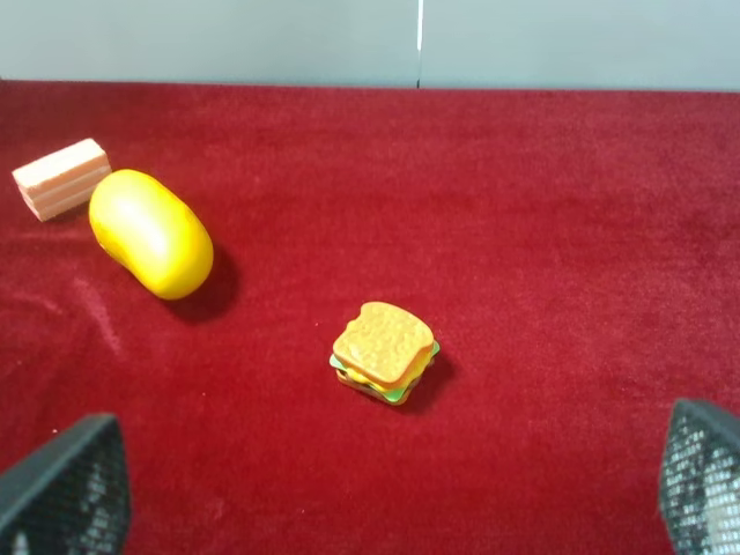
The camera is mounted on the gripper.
Of the toy sandwich and the pink wafer block, which has the smaller depth? the toy sandwich
Does a 1.9 centimetres opening suffice to grasp the pink wafer block across its width? no
Before the grasp: does the toy sandwich fit within a 4 centimetres grip aperture? no
Say the depth of the mango. 46 centimetres
What is the direct line distance between the pink wafer block at (60, 178) and the toy sandwich at (385, 349)? 29 centimetres
What depth would a depth sensor at the camera report for the red table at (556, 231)? 53 centimetres
